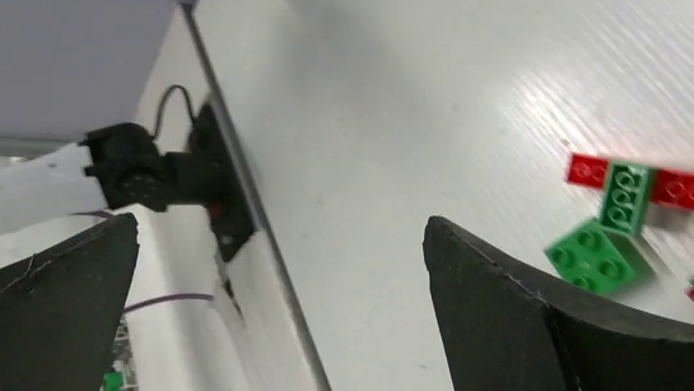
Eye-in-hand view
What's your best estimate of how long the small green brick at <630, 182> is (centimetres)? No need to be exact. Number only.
3

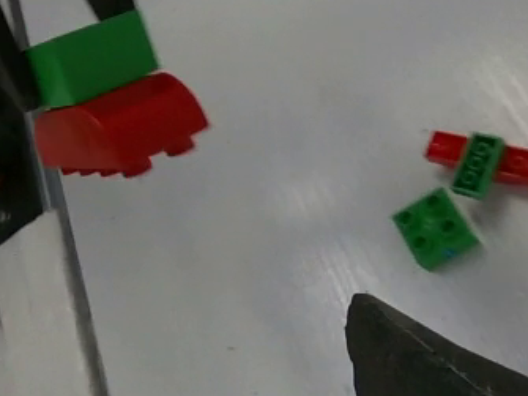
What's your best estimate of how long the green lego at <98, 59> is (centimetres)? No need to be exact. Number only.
4

